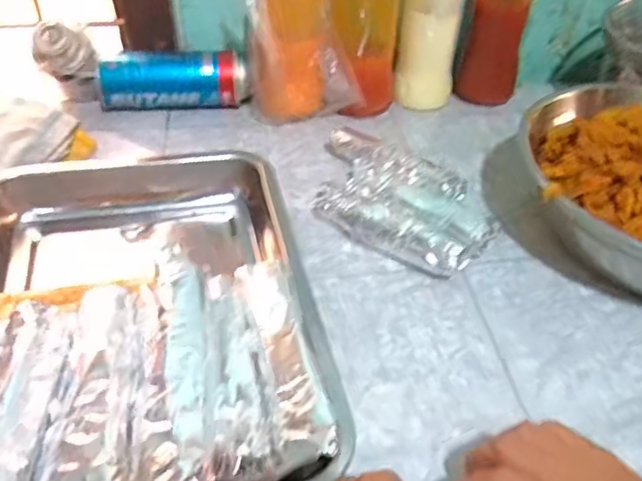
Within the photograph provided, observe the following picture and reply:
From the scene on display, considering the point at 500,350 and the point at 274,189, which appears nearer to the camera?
the point at 500,350

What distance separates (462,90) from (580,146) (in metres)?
0.286

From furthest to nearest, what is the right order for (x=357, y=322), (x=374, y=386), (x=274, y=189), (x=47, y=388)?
(x=274, y=189)
(x=357, y=322)
(x=374, y=386)
(x=47, y=388)

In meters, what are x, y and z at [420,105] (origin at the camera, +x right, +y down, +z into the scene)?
(0.125, -0.168, 0.729)

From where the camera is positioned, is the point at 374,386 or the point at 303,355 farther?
the point at 374,386

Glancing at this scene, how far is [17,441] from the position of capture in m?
0.331

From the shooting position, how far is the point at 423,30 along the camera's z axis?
0.675 m

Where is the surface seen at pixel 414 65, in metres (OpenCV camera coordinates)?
(0.113, -0.211, 0.703)

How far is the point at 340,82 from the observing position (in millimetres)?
674

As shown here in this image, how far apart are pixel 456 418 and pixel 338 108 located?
1.330 ft

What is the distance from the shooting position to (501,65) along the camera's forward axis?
0.731m

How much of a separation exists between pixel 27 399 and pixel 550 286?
16.25 inches

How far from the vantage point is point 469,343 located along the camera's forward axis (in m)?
0.461

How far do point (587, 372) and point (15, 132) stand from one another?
53.9cm

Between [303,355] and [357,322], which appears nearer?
[303,355]

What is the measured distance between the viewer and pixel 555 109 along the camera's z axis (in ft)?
1.782

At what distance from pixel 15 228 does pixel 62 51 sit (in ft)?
0.748

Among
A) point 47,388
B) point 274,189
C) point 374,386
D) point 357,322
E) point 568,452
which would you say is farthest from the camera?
point 274,189

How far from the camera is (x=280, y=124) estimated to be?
0.694 m

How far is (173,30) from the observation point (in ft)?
2.352

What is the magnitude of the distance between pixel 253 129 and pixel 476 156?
26.0 centimetres

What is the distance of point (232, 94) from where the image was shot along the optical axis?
70.2 cm

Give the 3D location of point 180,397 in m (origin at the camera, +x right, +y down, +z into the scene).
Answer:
(-0.078, 0.087, 0.327)
